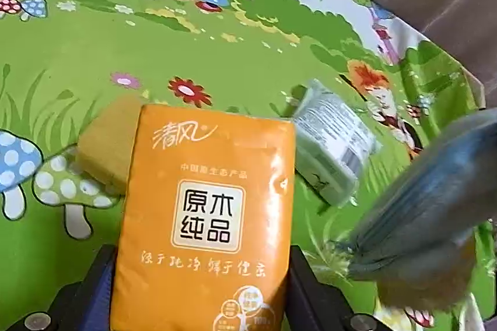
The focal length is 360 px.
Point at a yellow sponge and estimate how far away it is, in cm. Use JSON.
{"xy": [105, 145], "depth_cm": 21.5}
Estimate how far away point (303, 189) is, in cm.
30.7
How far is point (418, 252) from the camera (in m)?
0.128
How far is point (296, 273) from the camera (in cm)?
9.8
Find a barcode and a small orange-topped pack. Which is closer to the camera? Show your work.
Barcode: at (352, 161), depth ~ 29.1 cm
Small orange-topped pack: at (203, 250), depth ~ 9.9 cm
Compare the depths: 9.9 < 29.1
Answer: small orange-topped pack
